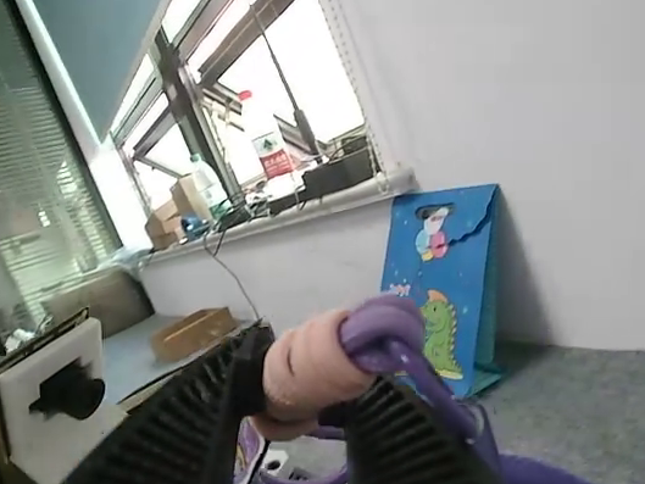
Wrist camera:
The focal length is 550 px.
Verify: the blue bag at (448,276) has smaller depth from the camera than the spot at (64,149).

yes

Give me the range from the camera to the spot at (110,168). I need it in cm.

That's 278.5 centimeters.

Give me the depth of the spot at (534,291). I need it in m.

I'd estimate 0.692 meters.

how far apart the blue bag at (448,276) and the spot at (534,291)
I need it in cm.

Around 10.9 centimeters.

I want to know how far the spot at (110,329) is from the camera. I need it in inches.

Somewhere near 100.9 inches.

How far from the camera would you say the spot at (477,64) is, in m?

Roughly 0.636 meters from the viewpoint.

